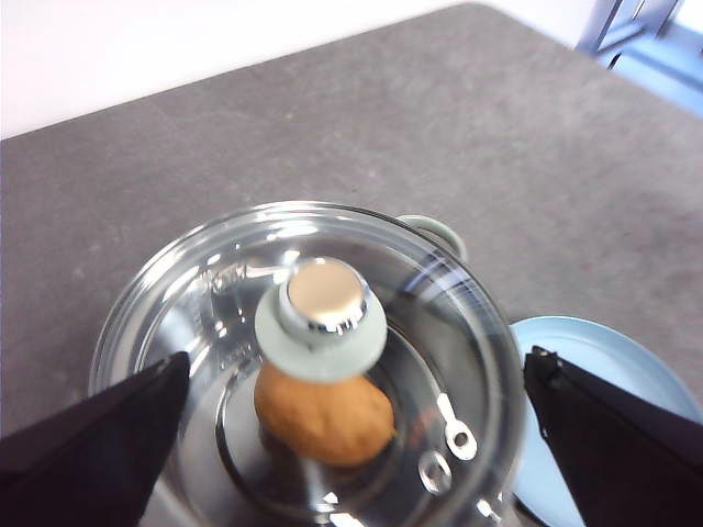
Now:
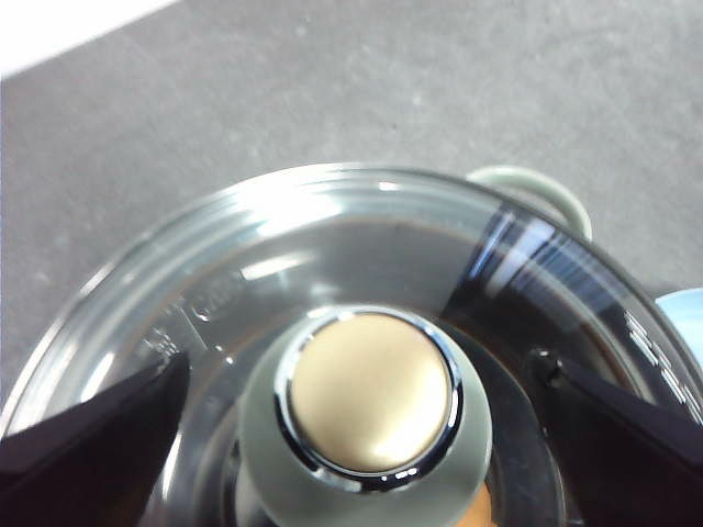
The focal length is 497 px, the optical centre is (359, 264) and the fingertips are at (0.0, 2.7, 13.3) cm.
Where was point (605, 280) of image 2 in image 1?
[473, 289]
